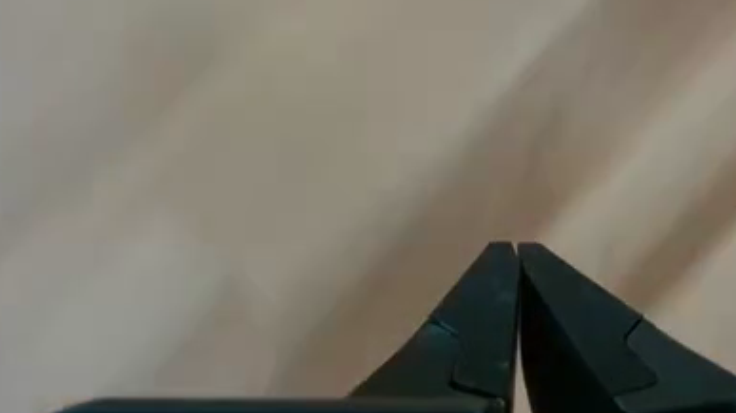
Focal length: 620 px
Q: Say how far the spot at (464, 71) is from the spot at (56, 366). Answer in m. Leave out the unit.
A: 0.145
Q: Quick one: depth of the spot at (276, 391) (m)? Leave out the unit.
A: 0.188
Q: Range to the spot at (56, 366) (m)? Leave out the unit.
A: 0.189
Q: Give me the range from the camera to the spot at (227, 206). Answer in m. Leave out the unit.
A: 0.190
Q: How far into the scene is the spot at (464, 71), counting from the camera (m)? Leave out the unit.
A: 0.189
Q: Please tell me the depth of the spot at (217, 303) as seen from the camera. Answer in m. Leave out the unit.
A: 0.189
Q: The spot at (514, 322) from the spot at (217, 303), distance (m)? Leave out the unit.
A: 0.131
